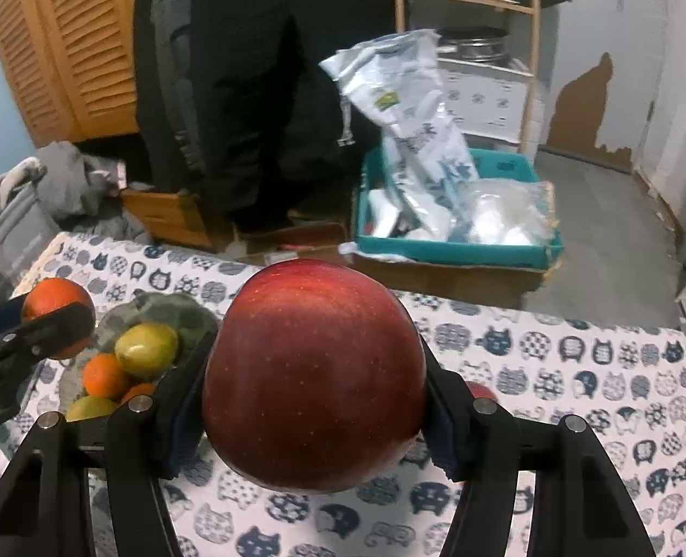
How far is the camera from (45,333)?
99 millimetres

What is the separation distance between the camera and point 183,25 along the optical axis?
1.267ft

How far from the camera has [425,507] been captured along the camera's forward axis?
0.255 meters

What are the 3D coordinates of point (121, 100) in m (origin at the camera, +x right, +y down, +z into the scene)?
(-0.531, -0.428, 0.593)

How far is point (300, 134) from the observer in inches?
22.99

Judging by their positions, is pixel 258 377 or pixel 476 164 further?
pixel 476 164

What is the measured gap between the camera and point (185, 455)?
0.072 m

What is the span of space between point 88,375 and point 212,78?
17.99 inches

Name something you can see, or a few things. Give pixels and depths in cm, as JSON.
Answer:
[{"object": "apple", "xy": [314, 376], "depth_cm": 7.6}]

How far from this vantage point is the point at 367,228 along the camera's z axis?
57.1 centimetres

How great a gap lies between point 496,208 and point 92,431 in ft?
1.815

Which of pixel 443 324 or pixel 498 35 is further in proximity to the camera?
pixel 498 35

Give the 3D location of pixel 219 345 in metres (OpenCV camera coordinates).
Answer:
(-0.033, 0.018, 0.084)

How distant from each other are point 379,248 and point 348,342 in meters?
0.433

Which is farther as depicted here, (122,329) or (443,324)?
(122,329)

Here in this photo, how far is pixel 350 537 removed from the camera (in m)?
0.236

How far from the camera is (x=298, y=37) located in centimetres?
43.3

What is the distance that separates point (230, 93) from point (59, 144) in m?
0.667
